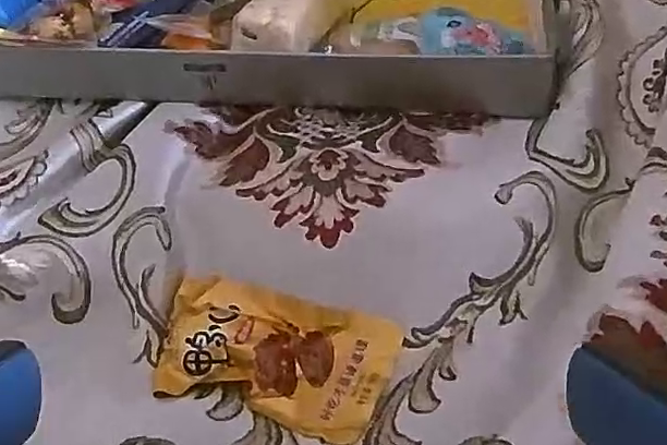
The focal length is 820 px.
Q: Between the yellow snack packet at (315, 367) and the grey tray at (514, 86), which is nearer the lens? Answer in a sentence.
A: The yellow snack packet is closer to the camera.
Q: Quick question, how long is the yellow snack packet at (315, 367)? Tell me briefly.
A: About 9.5 cm, I think.
